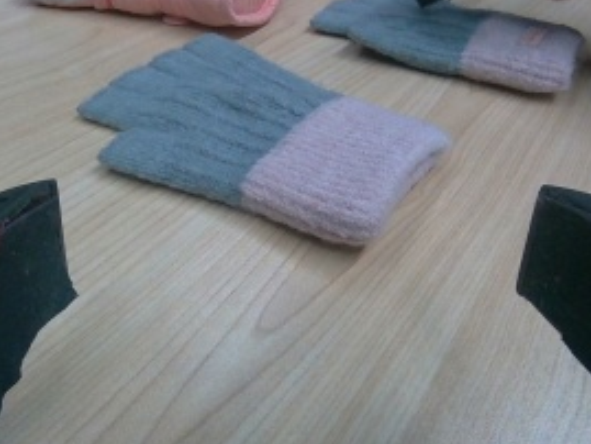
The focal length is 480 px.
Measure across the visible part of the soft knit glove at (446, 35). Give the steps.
Physical span: about 15.1 cm
Edges: (327, 6), (574, 68)
Apparent span = sqrt((574 - 327)^2 + (68 - 6)^2) = 255 px
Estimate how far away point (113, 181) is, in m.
0.20
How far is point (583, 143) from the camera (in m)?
0.22
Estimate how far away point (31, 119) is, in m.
0.23
